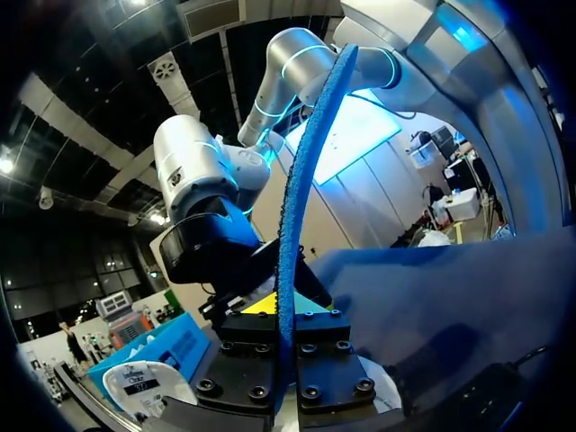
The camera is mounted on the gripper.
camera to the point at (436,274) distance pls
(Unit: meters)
0.233
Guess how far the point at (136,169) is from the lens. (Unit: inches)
167.1
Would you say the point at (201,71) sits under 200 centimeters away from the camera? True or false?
false
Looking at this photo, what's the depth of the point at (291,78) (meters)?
0.297
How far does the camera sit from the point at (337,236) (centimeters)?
211.7
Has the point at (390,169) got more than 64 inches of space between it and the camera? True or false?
true
